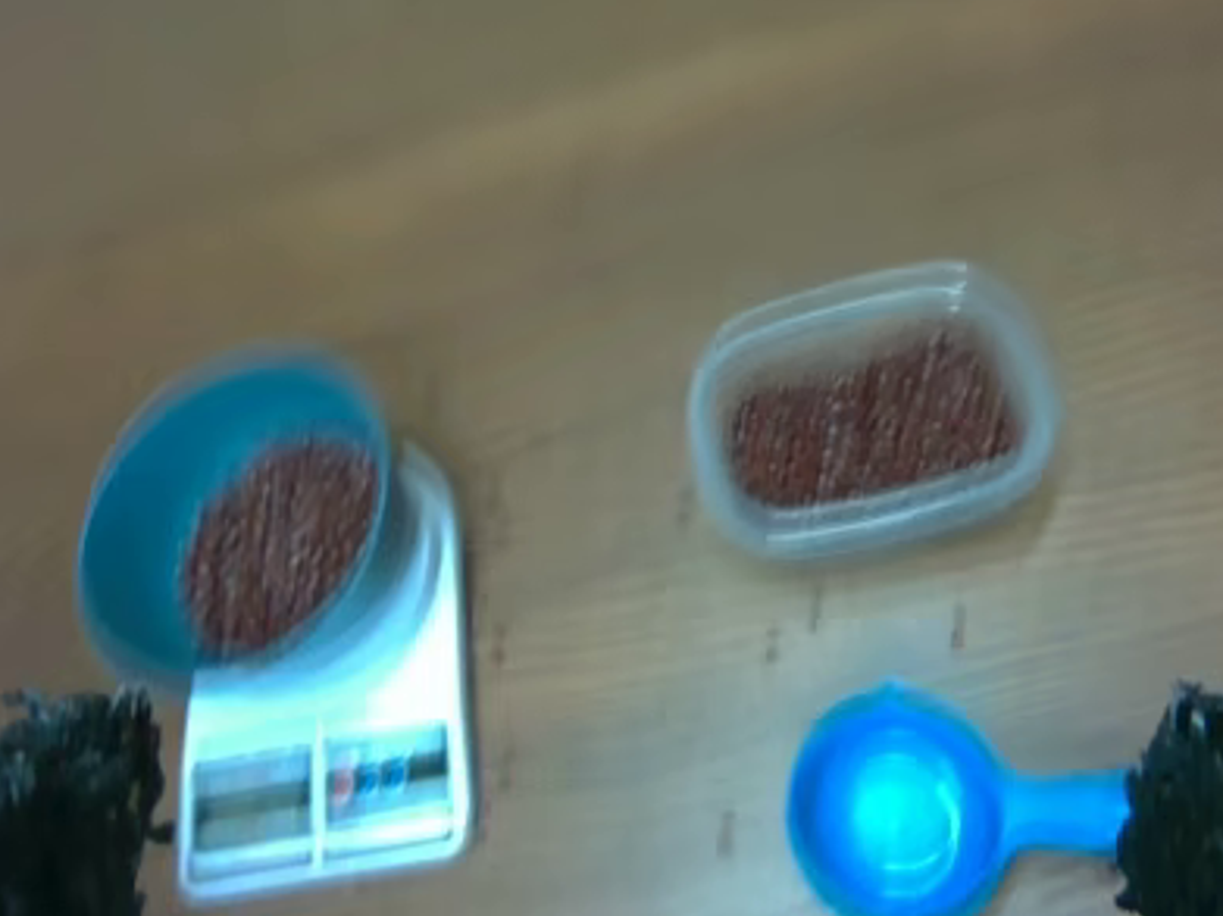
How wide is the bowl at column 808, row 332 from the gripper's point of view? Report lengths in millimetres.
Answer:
166
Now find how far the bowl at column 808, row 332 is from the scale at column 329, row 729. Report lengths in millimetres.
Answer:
313
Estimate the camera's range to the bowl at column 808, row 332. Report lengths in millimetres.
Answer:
507
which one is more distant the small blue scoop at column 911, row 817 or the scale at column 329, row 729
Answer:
scale
